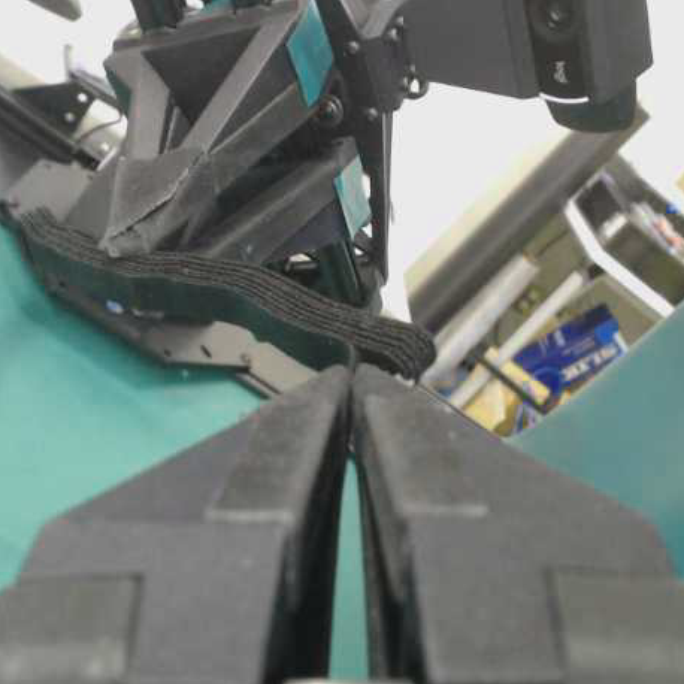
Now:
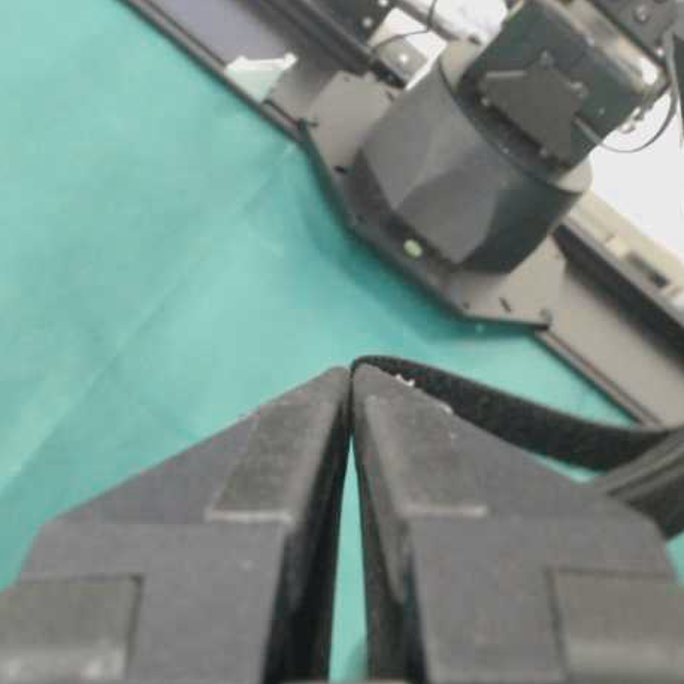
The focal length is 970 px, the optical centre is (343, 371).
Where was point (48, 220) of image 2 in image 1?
out of view
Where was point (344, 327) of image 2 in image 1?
[48, 377]
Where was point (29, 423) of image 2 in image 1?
out of view
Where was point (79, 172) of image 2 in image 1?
out of view
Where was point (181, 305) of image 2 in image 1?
out of view
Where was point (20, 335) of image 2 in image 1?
out of view
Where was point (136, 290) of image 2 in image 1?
out of view
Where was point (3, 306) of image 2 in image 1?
out of view
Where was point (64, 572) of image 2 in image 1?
on the gripper
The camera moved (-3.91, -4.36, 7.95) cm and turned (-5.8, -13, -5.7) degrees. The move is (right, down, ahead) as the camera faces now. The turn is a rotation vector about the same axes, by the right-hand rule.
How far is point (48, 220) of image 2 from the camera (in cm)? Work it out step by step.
In image 1: out of view, so can't triangulate
Depth by eye ≈ 45.0 cm
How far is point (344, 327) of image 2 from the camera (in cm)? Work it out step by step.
In image 1: (48, 377)
Lens distortion: small
With the camera's turn undone = (48, 377) rotated by (5.8, 13, 5.7) degrees = (281, 262)
Shift in y = 262 - 327 = -65 px
Pixels from centre = 262 - 371 = -109 px
Depth = (focal length × move down - pixels from centre × move ahead) / shift = (970 × (-4.36) - (-109) × 7.95) / (-65) = (-4229.2 - (-866.55)) / (-65) = -3362.65 / (-65) = 51.7 cm
